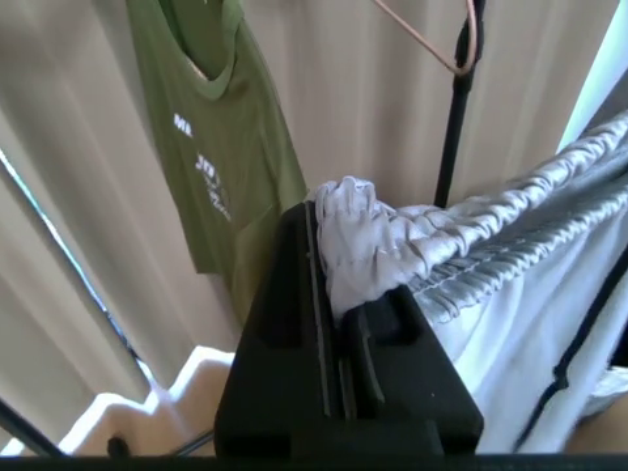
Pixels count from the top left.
Tell me the distance between the camera and the point at column 158, row 304. Reply in plain English.
Answer: The depth is 84.6cm.
What distance separates the point at column 364, row 118 from the camera? Reply in plain English.
Answer: I'd say 81.1cm.
Tell me which of the point at column 484, row 179 and the point at column 15, row 380 is more distant from the lens. Reply in plain English.
Answer: The point at column 484, row 179.
What's the depth to the point at column 42, row 173? Reply in plain English.
Answer: It's about 56.7cm away.
Can you tell how far the point at column 37, row 32 is from the camera? Reply in plain English.
Answer: Its depth is about 46.7cm.
Is the point at column 49, row 276 nearer than 30cm to the camera or not? Answer yes or no.
Answer: No.
